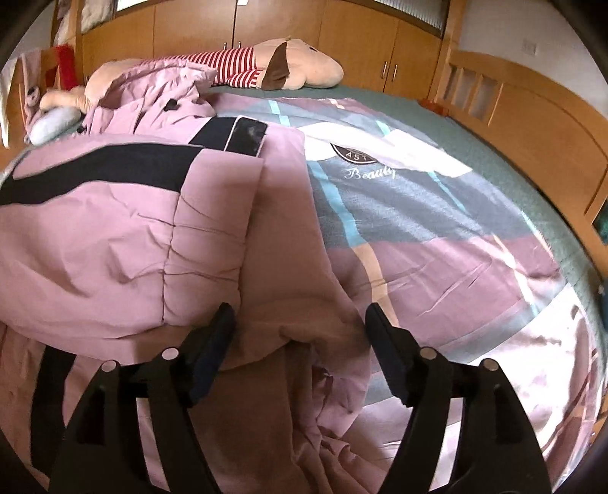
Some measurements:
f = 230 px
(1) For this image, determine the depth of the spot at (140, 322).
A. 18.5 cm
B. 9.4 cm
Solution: B
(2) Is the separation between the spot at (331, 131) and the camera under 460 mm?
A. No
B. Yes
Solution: B
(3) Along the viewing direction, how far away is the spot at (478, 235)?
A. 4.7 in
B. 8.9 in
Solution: B
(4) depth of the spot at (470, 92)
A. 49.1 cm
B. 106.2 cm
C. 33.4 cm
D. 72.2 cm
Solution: D
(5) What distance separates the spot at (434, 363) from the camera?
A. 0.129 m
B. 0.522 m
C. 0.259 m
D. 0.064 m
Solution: D
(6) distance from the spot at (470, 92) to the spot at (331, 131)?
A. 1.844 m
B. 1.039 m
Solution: B
